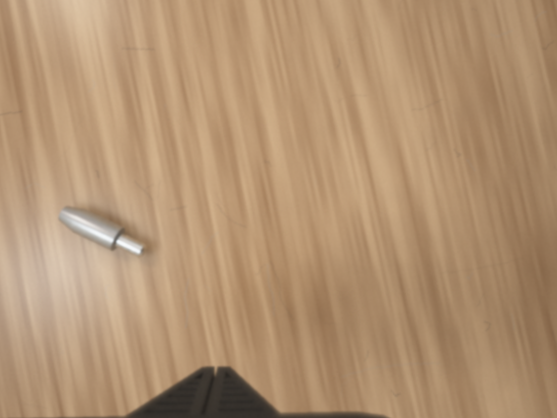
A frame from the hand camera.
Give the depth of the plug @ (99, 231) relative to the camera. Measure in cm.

Looks like 15.1 cm.

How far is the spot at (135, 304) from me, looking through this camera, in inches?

Around 6.3 in.

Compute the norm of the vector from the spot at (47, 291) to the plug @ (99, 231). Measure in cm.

Approximately 3.6 cm.

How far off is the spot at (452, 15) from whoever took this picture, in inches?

The camera is 6.5 in from the spot at (452, 15).

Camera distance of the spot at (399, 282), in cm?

It's roughly 16.4 cm from the lens.

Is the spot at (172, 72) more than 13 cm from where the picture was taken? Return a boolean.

true

